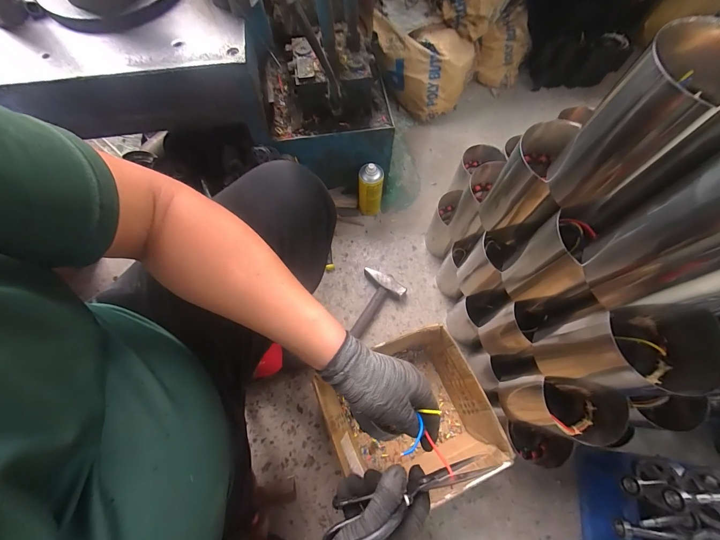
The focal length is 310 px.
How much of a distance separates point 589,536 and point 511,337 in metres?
0.47

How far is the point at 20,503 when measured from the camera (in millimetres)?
166

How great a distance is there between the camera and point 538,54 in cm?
107.0

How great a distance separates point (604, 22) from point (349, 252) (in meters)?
1.17

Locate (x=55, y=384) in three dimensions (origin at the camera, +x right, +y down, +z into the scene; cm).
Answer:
(-18.1, 6.8, 18.6)

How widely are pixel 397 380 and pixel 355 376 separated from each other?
4.5 centimetres

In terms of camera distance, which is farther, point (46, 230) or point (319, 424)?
point (319, 424)

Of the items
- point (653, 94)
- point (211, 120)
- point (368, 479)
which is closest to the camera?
point (653, 94)

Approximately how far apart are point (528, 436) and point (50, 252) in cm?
80.6

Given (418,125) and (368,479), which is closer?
(368,479)

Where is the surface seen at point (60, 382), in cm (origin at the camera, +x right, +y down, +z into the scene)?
(-18.1, 6.8, 18.8)

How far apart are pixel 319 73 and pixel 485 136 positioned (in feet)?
2.02

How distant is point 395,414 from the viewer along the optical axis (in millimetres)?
320

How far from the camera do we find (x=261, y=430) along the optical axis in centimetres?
72.0

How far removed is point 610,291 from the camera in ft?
1.17

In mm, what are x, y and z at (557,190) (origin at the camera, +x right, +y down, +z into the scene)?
(260, -104, 410)

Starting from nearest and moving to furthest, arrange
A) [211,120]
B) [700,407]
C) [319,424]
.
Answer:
[700,407], [211,120], [319,424]

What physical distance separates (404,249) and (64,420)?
0.78 m

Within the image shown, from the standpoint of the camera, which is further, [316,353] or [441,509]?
[441,509]

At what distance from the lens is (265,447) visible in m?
0.71

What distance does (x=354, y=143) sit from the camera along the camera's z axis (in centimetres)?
72.9

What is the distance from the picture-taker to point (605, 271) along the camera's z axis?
1.183ft

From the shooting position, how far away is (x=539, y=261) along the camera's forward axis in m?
0.46
